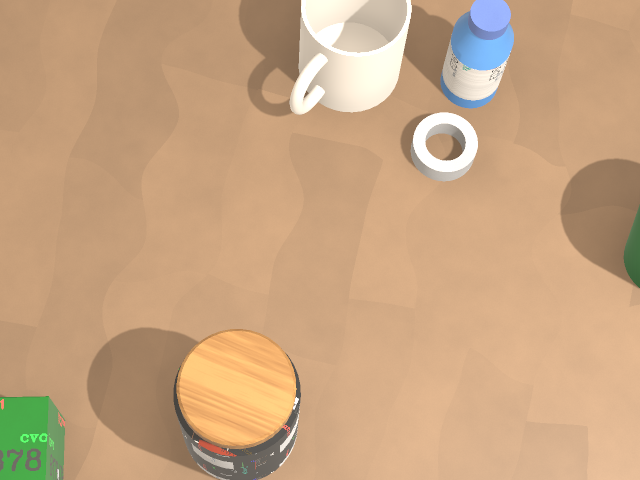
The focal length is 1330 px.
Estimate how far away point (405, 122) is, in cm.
106.9
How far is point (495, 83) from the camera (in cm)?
104.6
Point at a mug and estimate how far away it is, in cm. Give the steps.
Location: (344, 70)
Edges: (299, 57), (401, 57)
Span in the image = 401 - 299 = 102 px
True span ~ 8.1 cm
Depth = focal length * true span / span in the image = 1330 * 8.1 / 102 = 105.6 cm
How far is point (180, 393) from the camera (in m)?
0.856
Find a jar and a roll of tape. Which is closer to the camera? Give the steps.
Jar: at (238, 404), depth ~ 85.5 cm
Roll of tape: at (445, 127), depth ~ 105.6 cm
Depths: 85.5 < 105.6
Answer: jar
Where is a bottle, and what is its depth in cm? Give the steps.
Location: (477, 54)
Edges: (449, 44), (506, 60)
Span in the image = sqrt((506 - 449)**2 + (60 - 44)**2) = 59 px
True span ~ 4.5 cm
Depth = focal length * true span / span in the image = 1330 * 4.5 / 59 = 101.4 cm
